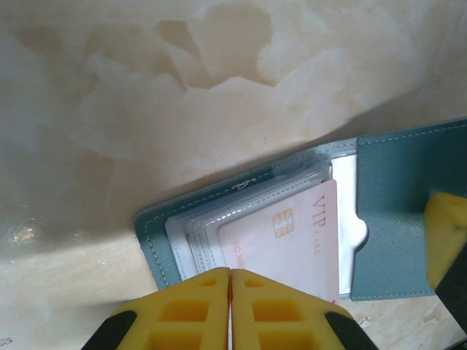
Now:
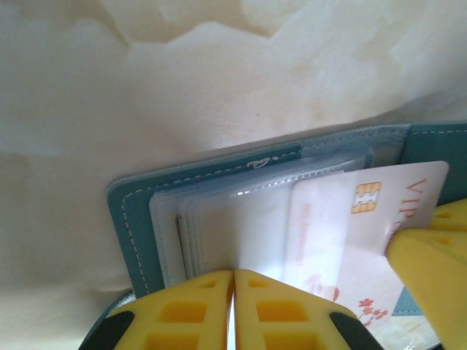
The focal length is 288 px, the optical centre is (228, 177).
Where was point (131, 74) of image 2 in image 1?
[186, 107]
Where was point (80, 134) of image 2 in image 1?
[148, 146]
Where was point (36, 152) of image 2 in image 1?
[119, 157]
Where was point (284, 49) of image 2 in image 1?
[283, 94]
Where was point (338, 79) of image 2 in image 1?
[320, 115]
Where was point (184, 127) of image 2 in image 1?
[215, 145]
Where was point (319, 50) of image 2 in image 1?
[306, 96]
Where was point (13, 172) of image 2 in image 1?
[102, 170]
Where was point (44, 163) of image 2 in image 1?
[122, 165]
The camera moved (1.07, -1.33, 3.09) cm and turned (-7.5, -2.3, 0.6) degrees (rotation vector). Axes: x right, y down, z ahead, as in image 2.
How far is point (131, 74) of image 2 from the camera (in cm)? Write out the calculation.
Match in image 1: (186, 107)
Lens distortion: small
Corrected for the turn = (186, 107) rotated by (7.5, 2.3, -0.6) degrees = (195, 66)
Disparity in x = 195 - 131 = 64 px
Pixels from centre = 195 - 228 = -33 px
Depth = (focal length * move right - pixels from centre * move ahead) / disparity = (288 * 1.07 - (-33) * 3.09) / 64 = (308.16 - (-101.97)) / 64 = 410.13 / 64 = 6.4 cm
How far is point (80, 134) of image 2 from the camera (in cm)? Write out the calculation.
Match in image 1: (148, 146)
Lens distortion: small
Corrected for the turn = (148, 146) rotated by (7.5, 2.3, -0.6) degrees = (158, 108)
Disparity in x = 158 - 80 = 78 px
Pixels from centre = 158 - 228 = -70 px
Depth = (focal length * move right - pixels from centre * move ahead) / disparity = (288 * 1.07 - (-70) * 3.09) / 78 = (308.16 - (-216.3)) / 78 = 524.46 / 78 = 6.7 cm
